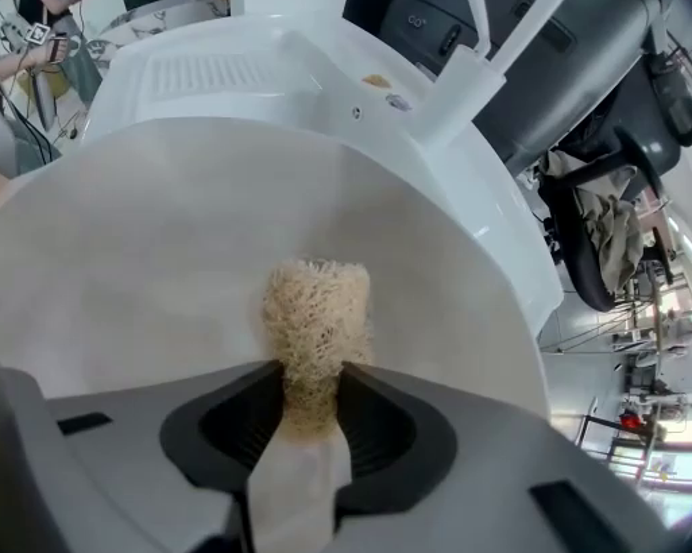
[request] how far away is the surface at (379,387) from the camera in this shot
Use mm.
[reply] 74 mm.
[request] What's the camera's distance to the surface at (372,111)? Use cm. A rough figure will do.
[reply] 23 cm.
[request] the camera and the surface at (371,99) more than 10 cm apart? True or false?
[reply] True.
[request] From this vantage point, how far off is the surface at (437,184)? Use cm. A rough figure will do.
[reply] 20 cm.
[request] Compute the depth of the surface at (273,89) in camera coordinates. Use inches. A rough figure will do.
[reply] 9 in.
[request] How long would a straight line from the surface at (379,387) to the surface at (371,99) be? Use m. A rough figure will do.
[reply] 0.32 m.
